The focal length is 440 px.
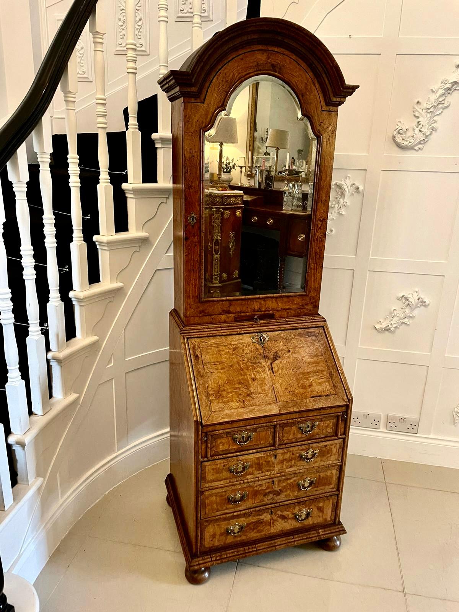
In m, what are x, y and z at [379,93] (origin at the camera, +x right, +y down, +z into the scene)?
(0.67, -0.95, 1.95)

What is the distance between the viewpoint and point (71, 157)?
1571 millimetres

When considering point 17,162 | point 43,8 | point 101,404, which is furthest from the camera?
point 43,8

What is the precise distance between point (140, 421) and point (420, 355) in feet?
4.80

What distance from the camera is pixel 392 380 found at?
7.54ft

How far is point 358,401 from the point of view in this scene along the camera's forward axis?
2359 millimetres

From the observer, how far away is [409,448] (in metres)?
2.35

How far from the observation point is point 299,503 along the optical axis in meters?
1.71

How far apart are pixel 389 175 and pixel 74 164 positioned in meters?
1.39

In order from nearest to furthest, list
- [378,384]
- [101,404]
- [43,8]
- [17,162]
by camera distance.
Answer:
[17,162] → [101,404] → [378,384] → [43,8]

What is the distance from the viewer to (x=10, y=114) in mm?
2420

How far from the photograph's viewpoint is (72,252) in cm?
167

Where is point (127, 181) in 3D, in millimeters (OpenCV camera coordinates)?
(-445, -547, 1911)

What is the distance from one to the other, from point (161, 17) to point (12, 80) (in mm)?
1153

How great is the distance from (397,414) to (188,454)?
1269mm

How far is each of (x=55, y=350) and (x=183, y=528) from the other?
0.87 m

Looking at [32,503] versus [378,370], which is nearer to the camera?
[32,503]

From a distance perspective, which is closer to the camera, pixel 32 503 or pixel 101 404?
pixel 32 503

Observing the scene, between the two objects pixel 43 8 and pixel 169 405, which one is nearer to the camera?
pixel 169 405

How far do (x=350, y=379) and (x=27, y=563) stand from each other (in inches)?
65.4

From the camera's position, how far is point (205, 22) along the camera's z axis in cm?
295

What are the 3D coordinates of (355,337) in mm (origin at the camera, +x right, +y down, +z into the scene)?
(654, 162, 2271)

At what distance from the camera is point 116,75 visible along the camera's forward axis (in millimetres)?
3008
